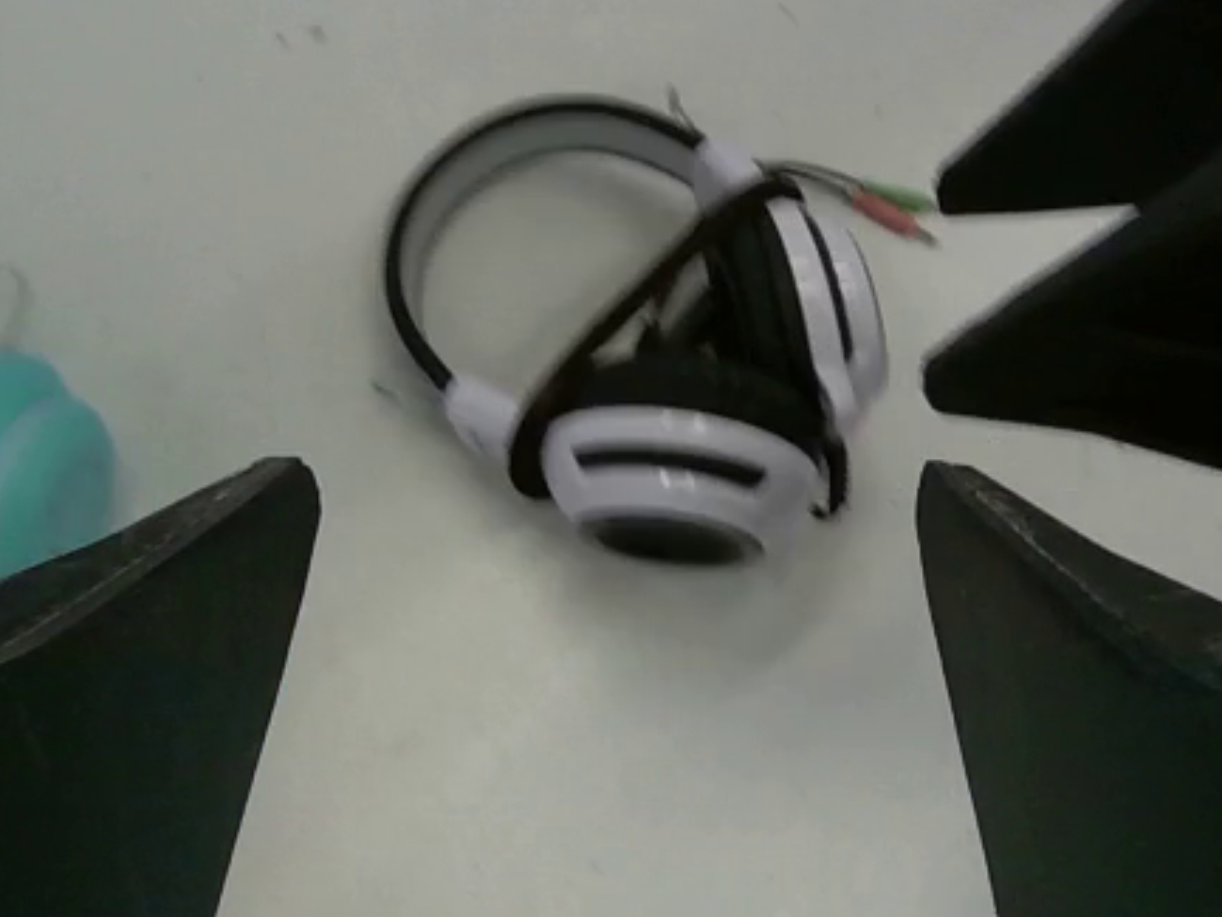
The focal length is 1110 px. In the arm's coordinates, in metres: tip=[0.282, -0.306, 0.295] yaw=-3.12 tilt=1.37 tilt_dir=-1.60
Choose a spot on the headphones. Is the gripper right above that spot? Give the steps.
Headphones: at (658, 368)
Going straight down, the gripper lands at: (463, 763)
Error right in the image ≈ 0.046 m
Error up in the image ≈ 0.110 m
Image right, in the arm's axes = (cos(yaw), sin(yaw)) = (cos(-3.12), sin(-3.12)) = (-1.000, -0.022)
Image up, in the arm's axes = (-sin(yaw), cos(yaw)) = (0.022, -1.000)
Move = error right × image right + error up × image up = 0.046 × (-1.000, -0.022) + 0.110 × (0.022, -1.000) = (-0.044, -0.111) m
New position = tip + move = (0.282, -0.306) + (-0.044, -0.111) = (0.238, -0.417) m
Distance to move = √((-0.044)² + (-0.111)²) = 0.119 m
Lined up (within 0.02 m)? 0.119 ≥ 0.02, so no
